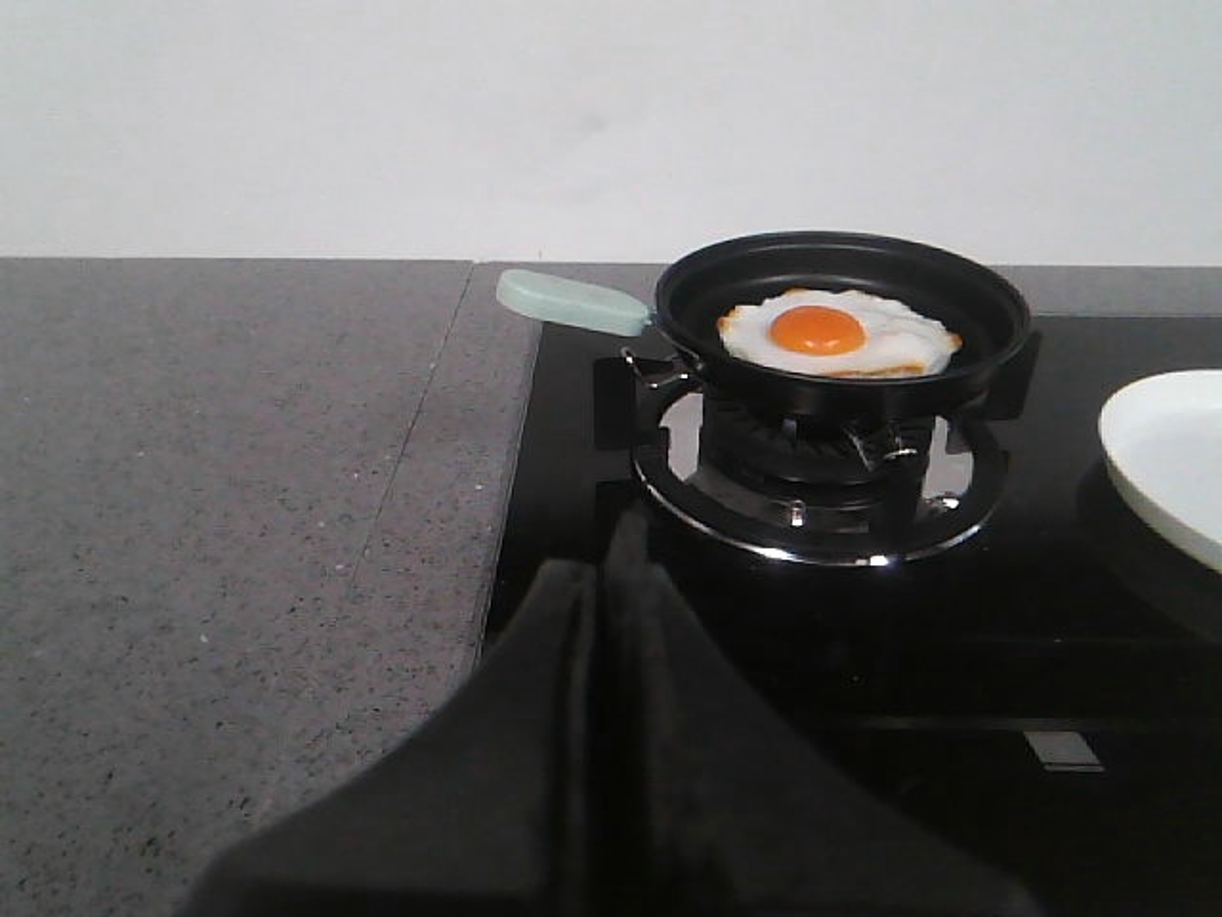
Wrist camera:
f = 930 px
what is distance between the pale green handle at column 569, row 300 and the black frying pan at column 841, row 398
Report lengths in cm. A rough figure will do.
About 11 cm

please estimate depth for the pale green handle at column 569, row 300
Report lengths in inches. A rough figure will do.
About 14 in

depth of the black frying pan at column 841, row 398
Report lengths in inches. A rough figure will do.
About 14 in

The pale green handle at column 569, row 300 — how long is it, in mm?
About 64 mm

